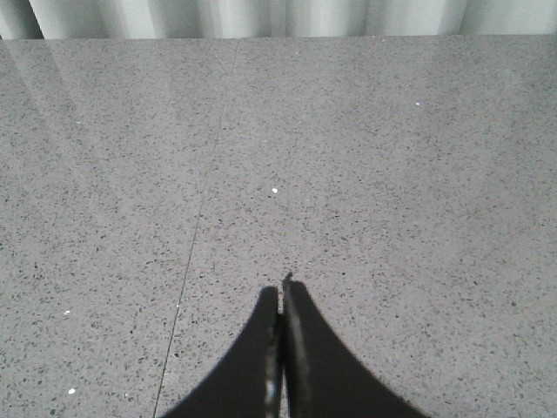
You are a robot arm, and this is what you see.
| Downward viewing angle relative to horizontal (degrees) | 47 deg |
